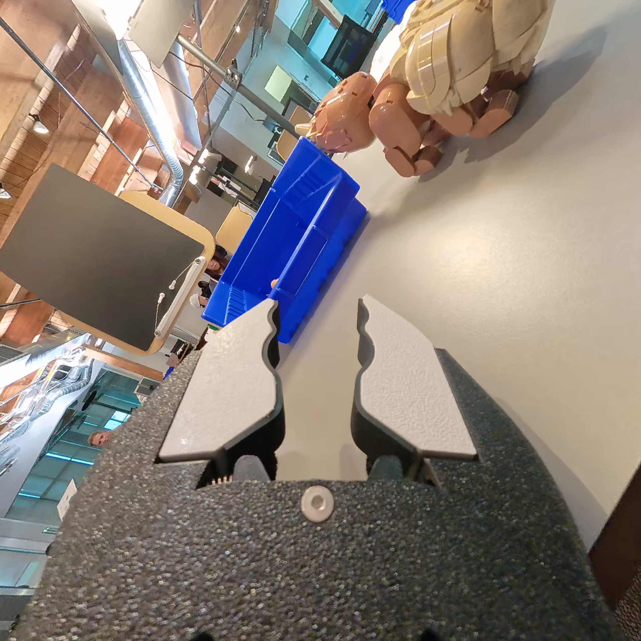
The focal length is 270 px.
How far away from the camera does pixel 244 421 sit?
0.069 meters

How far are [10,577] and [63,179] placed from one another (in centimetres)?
757.9

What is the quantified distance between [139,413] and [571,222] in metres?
0.167

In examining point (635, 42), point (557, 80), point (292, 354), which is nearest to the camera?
point (635, 42)

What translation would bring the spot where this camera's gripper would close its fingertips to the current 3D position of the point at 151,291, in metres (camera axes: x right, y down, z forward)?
(-0.390, -0.058, 0.479)

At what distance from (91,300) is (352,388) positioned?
703mm

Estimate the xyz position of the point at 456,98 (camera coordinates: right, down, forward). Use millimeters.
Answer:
(80, -131, 159)

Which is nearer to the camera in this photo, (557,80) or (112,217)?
(557,80)

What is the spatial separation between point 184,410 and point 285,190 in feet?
1.503

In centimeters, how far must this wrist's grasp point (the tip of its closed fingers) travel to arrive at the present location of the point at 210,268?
234.2

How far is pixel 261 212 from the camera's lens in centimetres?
52.9

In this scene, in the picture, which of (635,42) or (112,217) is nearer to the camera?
(635,42)

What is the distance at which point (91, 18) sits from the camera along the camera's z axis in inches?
18.82

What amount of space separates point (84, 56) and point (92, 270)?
4507 millimetres

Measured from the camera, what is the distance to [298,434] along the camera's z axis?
0.211m

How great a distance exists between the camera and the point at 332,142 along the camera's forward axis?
250 mm

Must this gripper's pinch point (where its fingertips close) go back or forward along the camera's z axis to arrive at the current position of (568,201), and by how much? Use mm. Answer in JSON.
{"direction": "back", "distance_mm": 31}

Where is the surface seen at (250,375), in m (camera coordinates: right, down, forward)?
(-0.021, 0.017, 0.083)

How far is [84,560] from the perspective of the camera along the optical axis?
4.6 centimetres

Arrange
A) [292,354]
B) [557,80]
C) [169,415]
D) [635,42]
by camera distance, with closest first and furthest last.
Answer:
[169,415] → [635,42] → [557,80] → [292,354]

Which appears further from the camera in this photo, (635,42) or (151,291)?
(151,291)

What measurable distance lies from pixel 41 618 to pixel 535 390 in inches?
5.06

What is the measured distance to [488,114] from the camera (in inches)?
6.70

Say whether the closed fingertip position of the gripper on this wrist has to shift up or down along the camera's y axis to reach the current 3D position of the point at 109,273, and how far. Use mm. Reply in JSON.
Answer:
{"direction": "up", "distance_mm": 97}

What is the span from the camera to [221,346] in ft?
0.308

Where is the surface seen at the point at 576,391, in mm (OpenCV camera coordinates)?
(79, 22, 83)

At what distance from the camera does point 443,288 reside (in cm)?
15.2
